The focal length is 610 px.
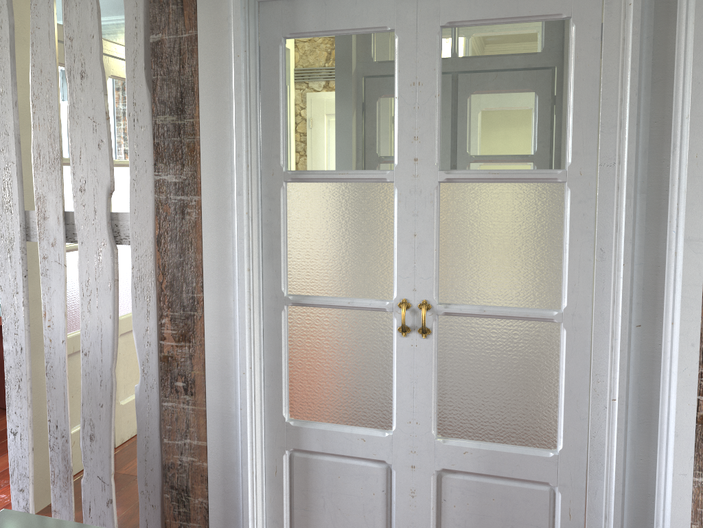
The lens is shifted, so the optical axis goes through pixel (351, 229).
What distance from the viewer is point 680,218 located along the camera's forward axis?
61.3 inches

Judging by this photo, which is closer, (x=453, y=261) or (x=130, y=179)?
(x=453, y=261)

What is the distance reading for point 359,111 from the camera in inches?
75.4

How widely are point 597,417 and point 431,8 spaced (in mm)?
1294

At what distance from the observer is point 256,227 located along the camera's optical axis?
6.60 ft

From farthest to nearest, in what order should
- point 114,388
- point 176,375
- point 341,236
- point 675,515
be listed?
point 114,388 → point 176,375 → point 341,236 → point 675,515

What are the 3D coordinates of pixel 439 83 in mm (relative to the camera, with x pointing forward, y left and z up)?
(1833, -266, 441)

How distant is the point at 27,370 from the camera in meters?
2.36

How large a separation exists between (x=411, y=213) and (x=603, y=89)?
2.11 ft

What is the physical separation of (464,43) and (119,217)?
1339 millimetres

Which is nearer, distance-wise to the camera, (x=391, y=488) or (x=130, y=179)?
(x=391, y=488)

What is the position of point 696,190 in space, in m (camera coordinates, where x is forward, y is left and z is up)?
(1.50, -0.85, 0.10)

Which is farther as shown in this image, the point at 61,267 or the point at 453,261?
the point at 61,267

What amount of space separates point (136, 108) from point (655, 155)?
5.44 feet

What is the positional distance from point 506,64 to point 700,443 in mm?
1155

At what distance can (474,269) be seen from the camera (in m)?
1.86

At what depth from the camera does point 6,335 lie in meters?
2.37

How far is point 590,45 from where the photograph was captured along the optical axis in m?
1.70

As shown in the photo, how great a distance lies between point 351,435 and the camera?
2.00 m

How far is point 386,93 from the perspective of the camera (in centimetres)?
189

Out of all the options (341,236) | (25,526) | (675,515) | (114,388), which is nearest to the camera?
(25,526)

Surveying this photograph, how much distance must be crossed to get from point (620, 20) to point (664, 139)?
0.35 meters

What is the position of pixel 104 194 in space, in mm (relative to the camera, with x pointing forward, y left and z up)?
(2191, 892, 126)
